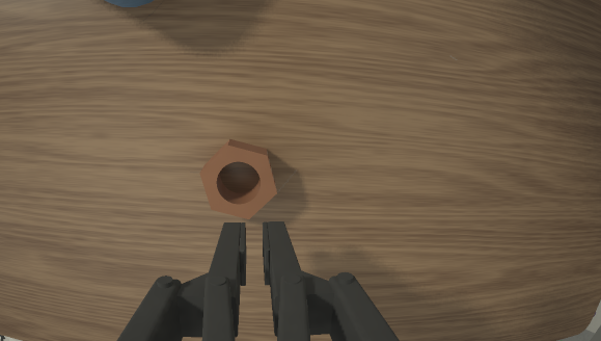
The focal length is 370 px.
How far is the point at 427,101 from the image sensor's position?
187 millimetres

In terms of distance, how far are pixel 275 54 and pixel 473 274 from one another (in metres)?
0.181

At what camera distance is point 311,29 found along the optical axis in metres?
0.171

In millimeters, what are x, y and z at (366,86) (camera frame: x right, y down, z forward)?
(34, -42, 181)

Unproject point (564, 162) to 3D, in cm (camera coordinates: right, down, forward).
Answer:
(17.9, -0.6, 20.8)

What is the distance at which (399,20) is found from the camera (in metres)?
0.175

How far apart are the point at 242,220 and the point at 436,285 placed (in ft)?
0.420

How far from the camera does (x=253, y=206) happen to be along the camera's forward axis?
172 mm

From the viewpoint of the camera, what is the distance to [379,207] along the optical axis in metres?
0.198

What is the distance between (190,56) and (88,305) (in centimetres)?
16.3

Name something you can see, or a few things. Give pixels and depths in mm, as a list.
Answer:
- nut (233, 199): 176 mm

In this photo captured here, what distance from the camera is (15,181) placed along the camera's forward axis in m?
0.169

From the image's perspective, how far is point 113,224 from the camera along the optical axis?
0.601 ft

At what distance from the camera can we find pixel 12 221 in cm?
17.5

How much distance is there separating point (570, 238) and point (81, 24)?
344 mm
